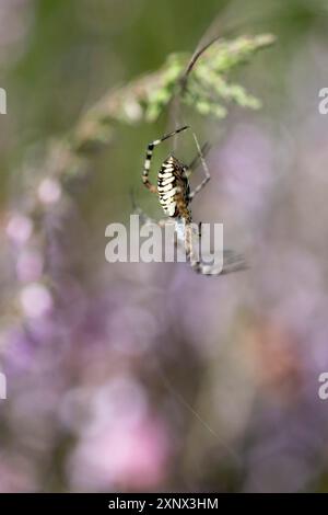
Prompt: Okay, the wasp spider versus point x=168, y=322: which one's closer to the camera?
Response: The wasp spider.

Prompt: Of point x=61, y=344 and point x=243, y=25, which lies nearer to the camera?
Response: Point x=243, y=25.

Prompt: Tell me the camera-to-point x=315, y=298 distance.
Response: 11.8 inches.

